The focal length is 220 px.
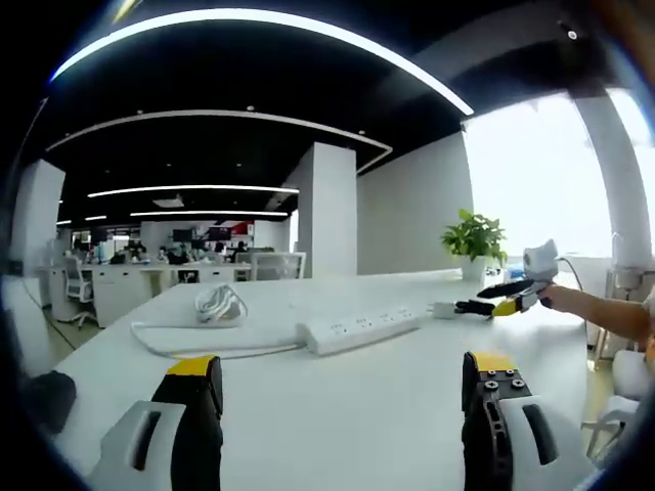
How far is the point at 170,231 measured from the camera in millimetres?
4531

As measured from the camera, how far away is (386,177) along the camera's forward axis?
3.253 metres

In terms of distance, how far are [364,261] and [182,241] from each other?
4.558 meters

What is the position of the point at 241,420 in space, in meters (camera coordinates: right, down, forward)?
(-0.075, 0.127, 0.121)

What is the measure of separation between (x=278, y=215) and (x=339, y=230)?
2.710 meters

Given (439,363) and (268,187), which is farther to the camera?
(268,187)

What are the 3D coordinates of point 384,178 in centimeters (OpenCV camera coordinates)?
(76.8, -129.7, 330.1)

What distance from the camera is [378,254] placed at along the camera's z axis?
11.397 feet

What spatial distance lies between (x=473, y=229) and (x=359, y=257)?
3.012m

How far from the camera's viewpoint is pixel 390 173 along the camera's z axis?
10.411 ft

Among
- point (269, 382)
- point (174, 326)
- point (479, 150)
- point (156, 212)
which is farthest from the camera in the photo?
point (156, 212)

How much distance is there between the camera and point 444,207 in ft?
7.877

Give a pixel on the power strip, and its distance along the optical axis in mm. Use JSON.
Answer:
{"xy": [360, 329], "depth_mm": 297}

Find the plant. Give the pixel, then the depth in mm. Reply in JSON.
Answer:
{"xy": [474, 237], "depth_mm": 874}

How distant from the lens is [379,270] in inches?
136.26

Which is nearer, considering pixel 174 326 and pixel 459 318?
pixel 174 326

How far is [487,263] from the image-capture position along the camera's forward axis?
0.874 metres

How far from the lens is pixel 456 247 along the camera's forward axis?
1013mm

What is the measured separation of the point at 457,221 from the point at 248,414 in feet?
8.738
